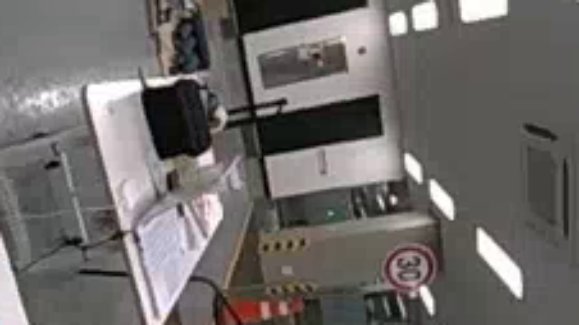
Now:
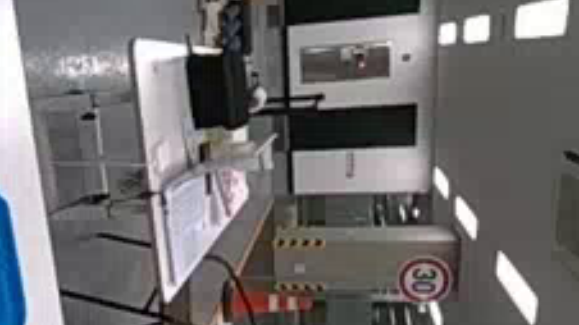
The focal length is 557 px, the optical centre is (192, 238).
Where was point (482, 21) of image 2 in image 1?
[429, 8]
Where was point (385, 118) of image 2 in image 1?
[351, 112]
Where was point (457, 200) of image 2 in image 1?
[431, 184]
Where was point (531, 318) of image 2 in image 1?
[518, 291]
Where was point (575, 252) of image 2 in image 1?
[549, 221]
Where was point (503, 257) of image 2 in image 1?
[482, 233]
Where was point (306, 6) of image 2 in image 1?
[257, 13]
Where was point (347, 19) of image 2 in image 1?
[299, 21]
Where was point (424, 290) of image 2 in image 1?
[410, 278]
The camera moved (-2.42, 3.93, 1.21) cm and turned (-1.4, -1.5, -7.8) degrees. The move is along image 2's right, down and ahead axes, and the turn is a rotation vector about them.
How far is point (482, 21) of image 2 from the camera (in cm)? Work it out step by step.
Same point in image 1: (429, 8)
Lens distortion: small
With the camera's turn undone = (429, 8) rotated by (1.4, 1.5, 7.8) degrees = (480, 25)
Disparity in y = 25 − 21 = 4 px, too small to triangulate
Depth by eye ≈ 625.1 cm
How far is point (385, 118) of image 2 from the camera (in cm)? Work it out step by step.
Same point in image 1: (351, 112)
Lens distortion: small
With the camera's turn undone = (351, 112) rotated by (1.4, 1.5, 7.8) degrees = (385, 121)
Disparity in y = 121 − 118 = 3 px, too small to triangulate
Depth by eye ≈ 914.2 cm
